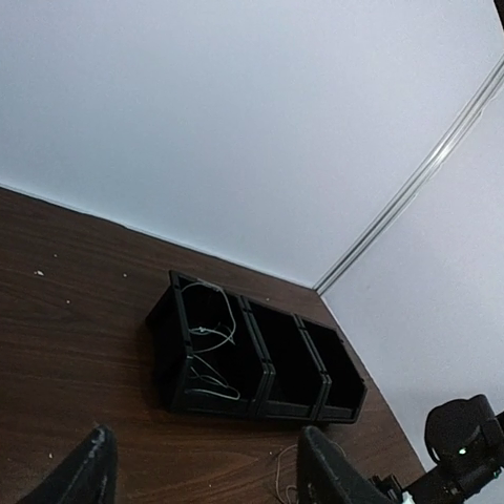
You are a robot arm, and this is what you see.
1. Along the direction of approach, how far does the black bin near (237, 368) lie ahead of the tips in centimeters?
29.1cm
2. How far left/right must the TCP travel to sit in line with the black bin near (237, 368) in centimeters?
4.2cm right
